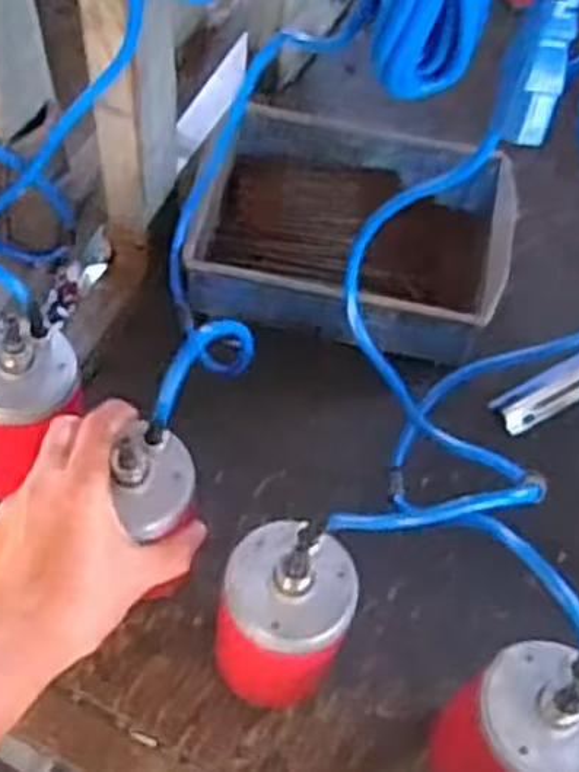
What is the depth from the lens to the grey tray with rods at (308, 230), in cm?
80.0
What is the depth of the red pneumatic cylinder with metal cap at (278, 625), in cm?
59.5
